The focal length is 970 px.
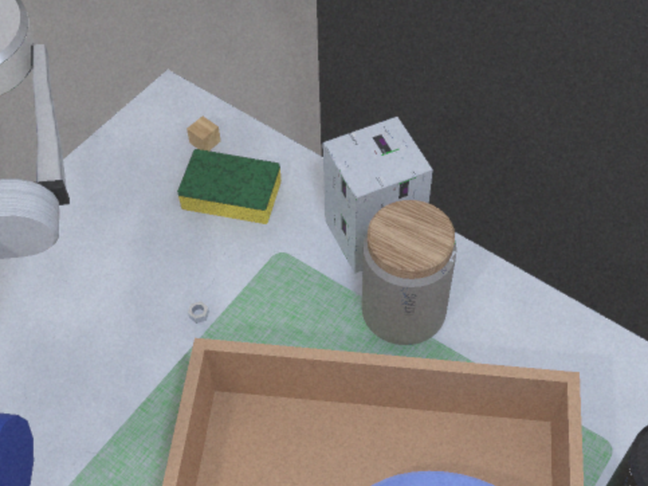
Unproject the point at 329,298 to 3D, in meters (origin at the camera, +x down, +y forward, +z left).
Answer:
(0.050, 0.865, -0.005)

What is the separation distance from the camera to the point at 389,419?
2.602ft

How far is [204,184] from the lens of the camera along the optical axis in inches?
35.77

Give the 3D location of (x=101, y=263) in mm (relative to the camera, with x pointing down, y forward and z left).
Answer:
(19, 893, 204)

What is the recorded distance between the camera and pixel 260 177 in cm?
91.2

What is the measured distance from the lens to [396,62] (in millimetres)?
1231

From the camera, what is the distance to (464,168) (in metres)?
1.293

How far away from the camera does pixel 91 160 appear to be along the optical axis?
0.964 meters

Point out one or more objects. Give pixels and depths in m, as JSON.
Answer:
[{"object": "sponge", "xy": [230, 185], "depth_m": 0.907}, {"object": "box", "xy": [369, 180], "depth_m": 0.798}]

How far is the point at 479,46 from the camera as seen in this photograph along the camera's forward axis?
1.117m

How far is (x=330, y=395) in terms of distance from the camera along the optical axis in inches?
31.26
